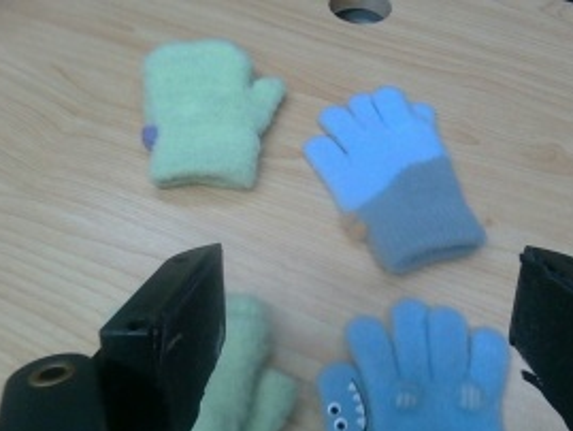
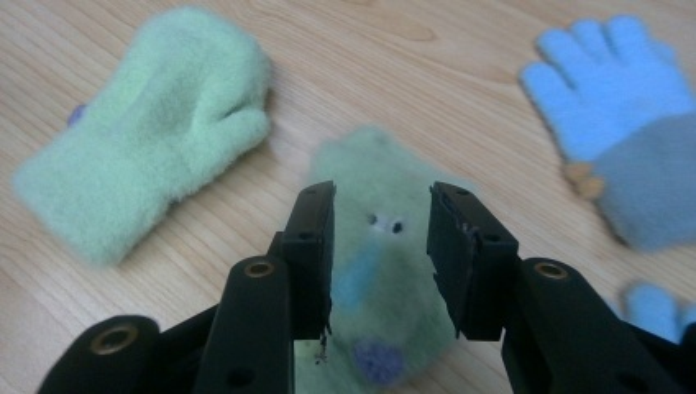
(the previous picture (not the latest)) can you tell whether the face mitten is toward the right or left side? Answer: right
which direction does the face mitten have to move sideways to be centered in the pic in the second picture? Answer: right
